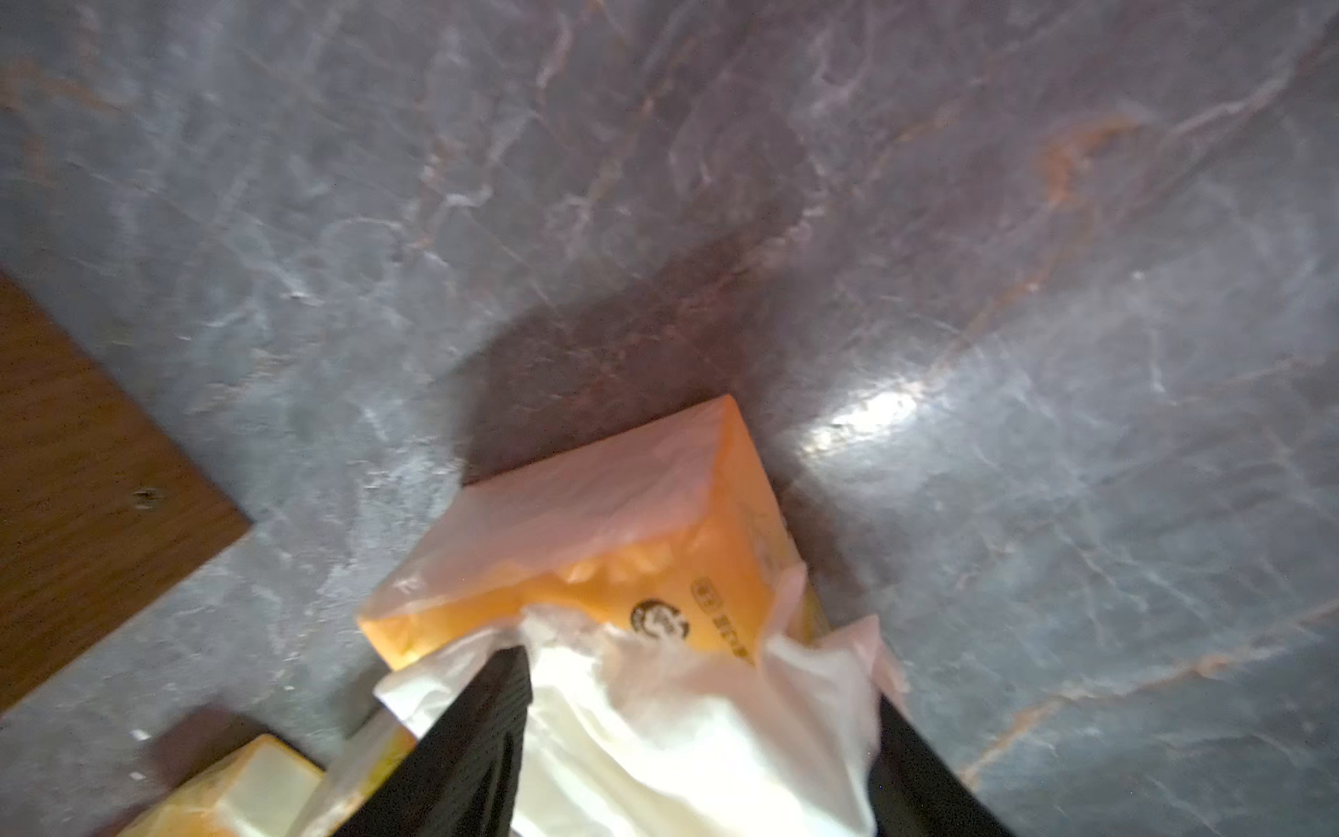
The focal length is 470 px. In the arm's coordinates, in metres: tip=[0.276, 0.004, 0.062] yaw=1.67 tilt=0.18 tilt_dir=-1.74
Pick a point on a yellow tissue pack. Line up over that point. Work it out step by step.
Yellow tissue pack: pixel (634, 530)
Where the gripper would land: (695, 511)
Gap right in the image ~ -0.007 m
Gap up in the image ~ 0.027 m, ignoring height (the point only appears below the landing spot because of the viewpoint)
Image right, in the arm's axes = (cos(yaw), sin(yaw)) = (cos(1.67), sin(1.67)) = (-0.099, 0.995)
Image up, in the arm's axes = (-sin(yaw), cos(yaw)) = (-0.995, -0.099)
Move = gap right * image right + gap up * image up = -0.007 * (-0.099, 0.995) + 0.027 * (-0.995, -0.099) = (-0.026, -0.010) m
Target = tip + move = (0.276, 0.004) + (-0.026, -0.010) = (0.250, -0.006) m
Distance to move = sqrt((-0.026)**2 + (-0.010)**2) = 0.028 m
Lined up already (within 0.02 m)? 0.028 >= 0.02, so no
